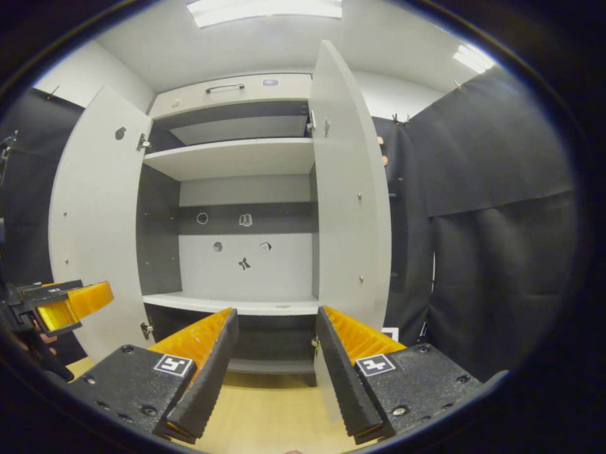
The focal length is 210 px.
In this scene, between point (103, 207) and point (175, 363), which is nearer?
point (175, 363)

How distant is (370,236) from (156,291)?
60.6cm

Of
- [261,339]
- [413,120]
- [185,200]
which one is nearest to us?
[261,339]

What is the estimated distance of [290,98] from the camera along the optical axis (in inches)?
17.25

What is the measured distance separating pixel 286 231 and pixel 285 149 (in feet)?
1.086

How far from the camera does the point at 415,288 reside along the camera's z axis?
3.157 ft

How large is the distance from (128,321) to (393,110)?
5.732 feet

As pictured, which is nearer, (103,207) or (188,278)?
(103,207)

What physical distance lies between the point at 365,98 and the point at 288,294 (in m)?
1.404

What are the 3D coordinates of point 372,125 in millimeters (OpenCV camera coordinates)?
(78, -121, 181)

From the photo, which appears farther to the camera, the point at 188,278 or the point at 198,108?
the point at 188,278

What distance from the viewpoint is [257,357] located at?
1.624 feet

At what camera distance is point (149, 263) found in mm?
448

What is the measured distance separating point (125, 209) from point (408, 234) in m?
1.173

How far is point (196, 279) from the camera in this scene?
666 mm

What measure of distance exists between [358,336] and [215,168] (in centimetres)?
62.4

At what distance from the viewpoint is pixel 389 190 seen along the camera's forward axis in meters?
0.992

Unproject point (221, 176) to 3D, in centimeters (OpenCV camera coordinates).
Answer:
(-29.0, -21.2, 66.7)

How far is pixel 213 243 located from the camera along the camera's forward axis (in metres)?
0.681

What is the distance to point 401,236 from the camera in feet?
3.199

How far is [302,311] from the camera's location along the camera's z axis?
40.9 centimetres

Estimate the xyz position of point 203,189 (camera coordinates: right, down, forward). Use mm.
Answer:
(-370, -165, 685)

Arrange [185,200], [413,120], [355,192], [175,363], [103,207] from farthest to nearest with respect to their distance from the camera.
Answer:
[413,120] → [185,200] → [103,207] → [355,192] → [175,363]
